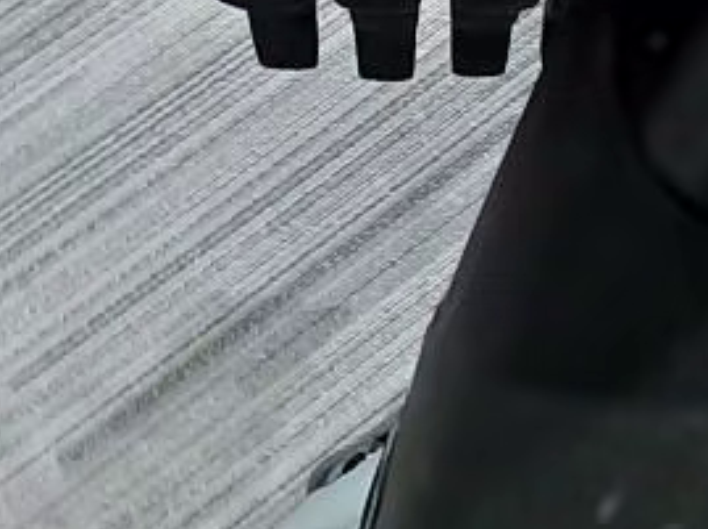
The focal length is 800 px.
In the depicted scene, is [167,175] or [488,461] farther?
[167,175]

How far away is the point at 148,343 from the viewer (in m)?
0.657

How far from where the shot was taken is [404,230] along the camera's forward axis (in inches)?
25.51

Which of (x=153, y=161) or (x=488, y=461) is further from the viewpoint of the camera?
(x=153, y=161)

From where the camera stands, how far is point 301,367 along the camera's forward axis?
642mm

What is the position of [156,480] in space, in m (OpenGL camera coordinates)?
(-0.144, -0.159, -0.643)

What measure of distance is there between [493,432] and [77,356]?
0.634m

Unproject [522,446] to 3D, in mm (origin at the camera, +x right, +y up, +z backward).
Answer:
(14, -15, -69)

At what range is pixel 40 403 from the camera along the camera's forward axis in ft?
2.162

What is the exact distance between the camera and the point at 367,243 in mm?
650

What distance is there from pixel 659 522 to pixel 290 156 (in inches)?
24.25

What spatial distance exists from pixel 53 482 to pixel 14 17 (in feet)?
1.262

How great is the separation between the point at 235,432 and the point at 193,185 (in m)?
0.198

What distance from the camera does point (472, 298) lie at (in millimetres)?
72

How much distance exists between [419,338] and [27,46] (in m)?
0.415

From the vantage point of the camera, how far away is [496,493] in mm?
72

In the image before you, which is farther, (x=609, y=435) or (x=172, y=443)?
(x=172, y=443)

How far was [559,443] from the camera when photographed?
6.7 centimetres

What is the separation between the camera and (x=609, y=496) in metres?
0.066

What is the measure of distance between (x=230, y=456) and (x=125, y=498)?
0.082 m

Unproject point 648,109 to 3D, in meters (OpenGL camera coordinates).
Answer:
(0.021, 0.011, -0.054)
